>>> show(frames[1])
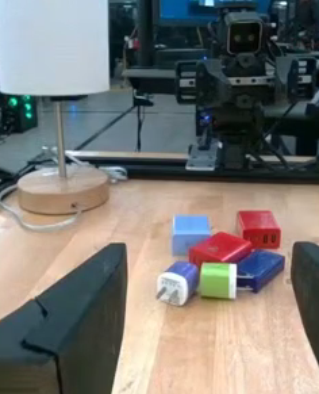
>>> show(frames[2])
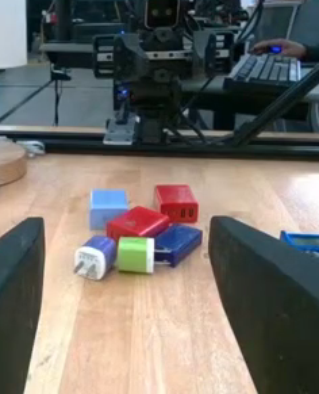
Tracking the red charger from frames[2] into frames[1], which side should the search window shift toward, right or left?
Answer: Right
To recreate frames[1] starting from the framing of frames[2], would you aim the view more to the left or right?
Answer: Left
